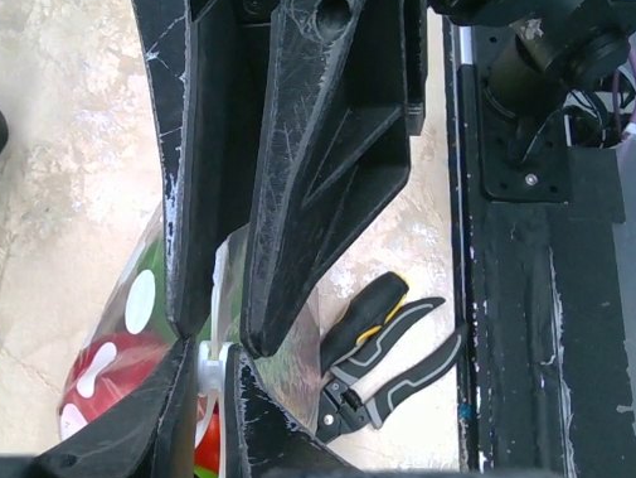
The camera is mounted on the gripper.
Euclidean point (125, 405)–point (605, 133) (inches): 19.7
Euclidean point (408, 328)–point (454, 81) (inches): 8.9
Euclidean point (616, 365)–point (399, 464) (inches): 7.0
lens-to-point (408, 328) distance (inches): 16.6
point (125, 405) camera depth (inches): 3.6
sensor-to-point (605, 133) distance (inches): 19.5
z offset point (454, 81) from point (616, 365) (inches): 2.9
